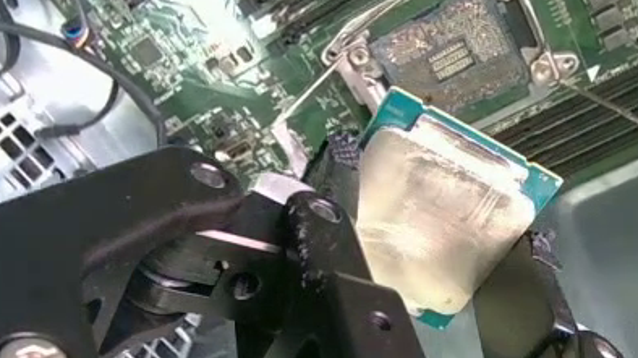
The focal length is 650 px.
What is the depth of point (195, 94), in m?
0.309
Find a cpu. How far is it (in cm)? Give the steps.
Location: (439, 219)
Opposite edges: (359, 173), (503, 255)
Apparent size = √((503 − 359)² + (255 − 173)²) = 166 px
Actual size ≈ 3.9 cm
Depth = focal length × actual size ÷ apparent size = 650 × 3.9 ÷ 166 = 15.3 cm
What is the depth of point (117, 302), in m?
0.091
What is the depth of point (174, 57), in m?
0.298
